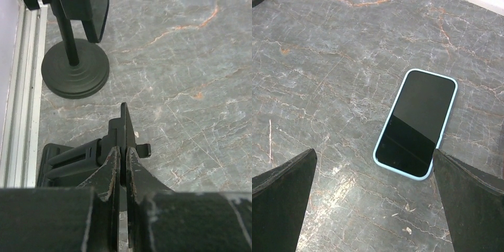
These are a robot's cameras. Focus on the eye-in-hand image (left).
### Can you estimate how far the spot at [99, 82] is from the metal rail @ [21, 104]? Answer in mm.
141

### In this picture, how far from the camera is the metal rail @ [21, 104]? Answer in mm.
350

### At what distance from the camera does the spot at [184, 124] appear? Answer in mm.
327

